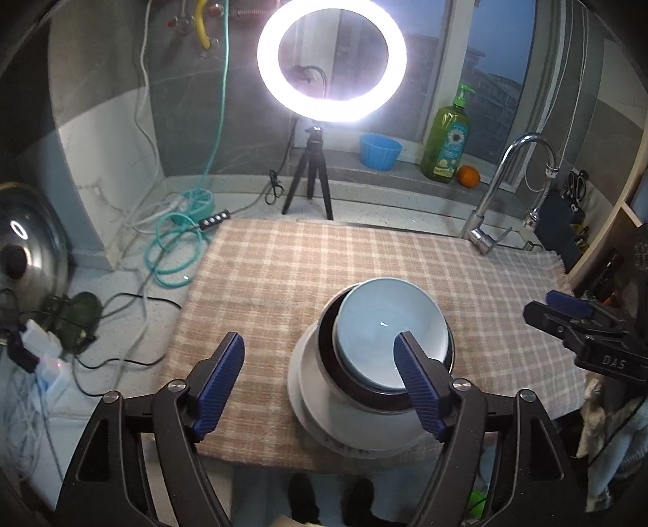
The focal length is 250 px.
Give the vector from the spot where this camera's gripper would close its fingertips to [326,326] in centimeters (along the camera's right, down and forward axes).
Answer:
(0.7, 1.9, 9.9)

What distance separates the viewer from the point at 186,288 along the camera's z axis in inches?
15.55

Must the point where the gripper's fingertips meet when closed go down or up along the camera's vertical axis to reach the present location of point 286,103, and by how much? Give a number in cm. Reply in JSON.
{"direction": "up", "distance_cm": 32.1}

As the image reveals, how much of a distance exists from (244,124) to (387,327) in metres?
0.526

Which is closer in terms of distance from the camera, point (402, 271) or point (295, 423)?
point (295, 423)

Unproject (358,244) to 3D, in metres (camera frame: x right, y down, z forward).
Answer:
(0.075, -0.046, 0.468)

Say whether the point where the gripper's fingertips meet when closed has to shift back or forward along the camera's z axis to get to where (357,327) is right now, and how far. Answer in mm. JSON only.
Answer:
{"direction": "forward", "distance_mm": 85}

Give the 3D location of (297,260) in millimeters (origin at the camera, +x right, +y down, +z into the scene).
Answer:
(-37, -15, 423)

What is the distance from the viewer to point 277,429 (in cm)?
24.7

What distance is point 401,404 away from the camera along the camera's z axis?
0.600ft

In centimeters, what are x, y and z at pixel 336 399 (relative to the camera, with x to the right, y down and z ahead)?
(1.8, 13.4, 23.2)

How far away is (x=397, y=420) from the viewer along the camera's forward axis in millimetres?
216

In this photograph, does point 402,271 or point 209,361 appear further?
point 402,271

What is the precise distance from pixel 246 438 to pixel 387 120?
77.0 centimetres

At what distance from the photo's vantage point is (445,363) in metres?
0.201

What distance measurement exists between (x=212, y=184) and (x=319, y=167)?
30.1 centimetres

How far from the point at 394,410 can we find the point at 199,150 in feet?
2.155

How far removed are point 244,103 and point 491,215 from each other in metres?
0.755

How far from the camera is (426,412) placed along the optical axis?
7.2 centimetres

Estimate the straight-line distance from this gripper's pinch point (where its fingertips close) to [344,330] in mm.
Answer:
82

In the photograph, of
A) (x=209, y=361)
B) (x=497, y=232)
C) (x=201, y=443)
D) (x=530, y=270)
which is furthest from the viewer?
(x=497, y=232)

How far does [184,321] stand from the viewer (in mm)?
320

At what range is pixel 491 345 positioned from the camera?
34.0cm

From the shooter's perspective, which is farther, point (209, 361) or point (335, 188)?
point (335, 188)

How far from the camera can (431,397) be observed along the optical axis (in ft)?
0.233

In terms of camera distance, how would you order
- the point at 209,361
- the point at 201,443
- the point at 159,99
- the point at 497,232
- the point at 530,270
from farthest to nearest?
1. the point at 497,232
2. the point at 530,270
3. the point at 159,99
4. the point at 201,443
5. the point at 209,361

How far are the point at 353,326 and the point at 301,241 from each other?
10.58 inches
